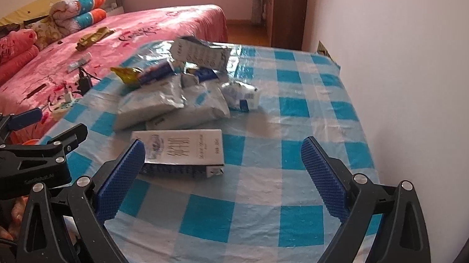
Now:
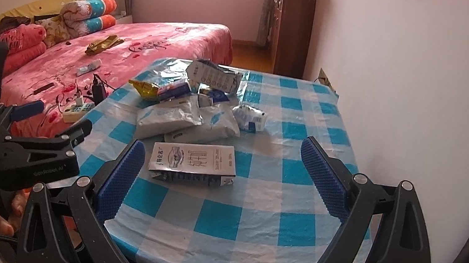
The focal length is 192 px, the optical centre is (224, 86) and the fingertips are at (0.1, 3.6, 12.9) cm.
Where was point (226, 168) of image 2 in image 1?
[212, 157]
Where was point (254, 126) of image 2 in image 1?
[246, 104]
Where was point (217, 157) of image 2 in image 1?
[201, 143]
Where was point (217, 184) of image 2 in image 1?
[203, 175]
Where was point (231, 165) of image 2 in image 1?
[218, 152]
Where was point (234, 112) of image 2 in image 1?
[223, 90]
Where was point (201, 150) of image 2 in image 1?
[182, 136]
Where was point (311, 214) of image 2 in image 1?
[318, 206]
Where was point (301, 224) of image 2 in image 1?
[305, 219]
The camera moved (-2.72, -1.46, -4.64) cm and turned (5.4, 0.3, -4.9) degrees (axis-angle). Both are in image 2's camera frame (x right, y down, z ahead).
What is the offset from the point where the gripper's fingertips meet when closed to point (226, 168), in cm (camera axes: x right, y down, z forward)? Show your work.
Same point in image 1: (212, 157)
Lens distortion: small
Without the rotation = (212, 157) rotated by (-5.4, -0.3, 4.9) degrees = (203, 177)
Parallax in x = 203 - 226 = -23 px
Pixels from centre = 203 - 224 = -21 px
Depth = (focal length × move right - pixels from centre × move ahead) / parallax = (192 × (-2.72) - (-21) × (-4.64)) / (-23) = (-522.24 - 97.44) / (-23) = -619.68 / (-23) = 26.9 cm
Right of the camera ≈ 0.3 cm
Down from the camera ≈ 12.5 cm
Offset = (right, down, depth) - fingertips = (0.3, 12.5, 26.9) - (0.1, 3.6, 12.9) = (0.2, 8.9, 14.0) cm
Would closing now pinch that exact spot? no
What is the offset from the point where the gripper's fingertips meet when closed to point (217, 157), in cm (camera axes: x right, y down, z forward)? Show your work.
Same point in image 1: (201, 143)
Lens distortion: small
Without the rotation = (201, 143) rotated by (-5.4, -0.3, 4.9) degrees = (193, 161)
Parallax in x = 193 - 217 = -24 px
Pixels from centre = 193 - 224 = -31 px
Depth = (focal length × move right - pixels from centre × move ahead) / parallax = (192 × (-2.72) - (-31) × (-4.64)) / (-24) = (-522.24 - 143.84) / (-24) = -666.08 / (-24) = 27.8 cm
Right of the camera ≈ -1.1 cm
Down from the camera ≈ 10.8 cm
Offset = (right, down, depth) - fingertips = (-1.1, 10.8, 27.8) - (0.1, 3.6, 12.9) = (-1.2, 7.2, 14.9) cm
Would closing now pinch that exact spot? no
